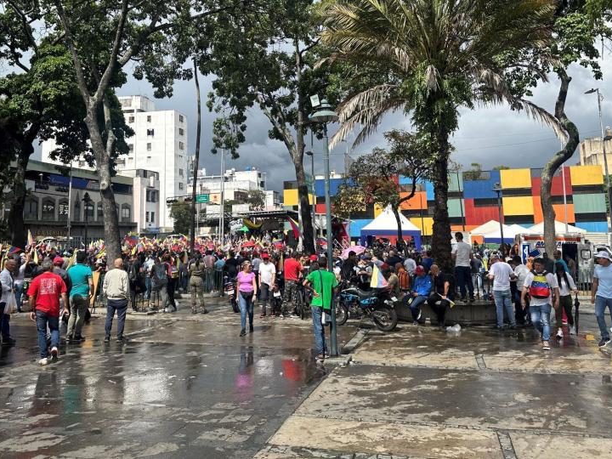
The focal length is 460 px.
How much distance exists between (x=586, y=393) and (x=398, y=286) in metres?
6.08

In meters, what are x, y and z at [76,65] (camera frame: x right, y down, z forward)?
(-7.19, -5.13, 14.36)

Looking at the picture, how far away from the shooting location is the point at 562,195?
51.5 m

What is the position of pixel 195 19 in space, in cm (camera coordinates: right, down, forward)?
(-383, -723, 1590)

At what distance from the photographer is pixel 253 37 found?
19048 mm

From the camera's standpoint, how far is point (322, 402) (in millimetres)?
5608

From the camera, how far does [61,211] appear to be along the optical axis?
5320 centimetres

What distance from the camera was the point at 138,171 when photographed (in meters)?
68.6

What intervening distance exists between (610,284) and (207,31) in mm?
14546

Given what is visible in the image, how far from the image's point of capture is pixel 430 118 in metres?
11.5

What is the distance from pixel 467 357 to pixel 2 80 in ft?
87.1

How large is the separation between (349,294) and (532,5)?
7939 millimetres

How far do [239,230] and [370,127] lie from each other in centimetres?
2530

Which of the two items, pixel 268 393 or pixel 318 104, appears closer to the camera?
pixel 268 393

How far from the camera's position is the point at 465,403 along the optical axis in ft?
18.1

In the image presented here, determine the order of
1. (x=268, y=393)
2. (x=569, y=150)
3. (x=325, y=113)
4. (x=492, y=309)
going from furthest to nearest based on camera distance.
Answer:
(x=569, y=150)
(x=492, y=309)
(x=325, y=113)
(x=268, y=393)

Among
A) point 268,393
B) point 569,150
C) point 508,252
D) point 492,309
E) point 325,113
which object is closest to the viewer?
point 268,393

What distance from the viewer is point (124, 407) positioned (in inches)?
217

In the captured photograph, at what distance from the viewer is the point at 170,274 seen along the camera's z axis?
47.2 feet

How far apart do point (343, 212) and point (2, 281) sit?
21491 mm

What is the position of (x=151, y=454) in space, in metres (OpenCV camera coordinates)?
(-1.41, 2.05, 4.19)

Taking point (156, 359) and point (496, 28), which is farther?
point (496, 28)

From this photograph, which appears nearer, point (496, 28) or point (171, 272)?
point (496, 28)
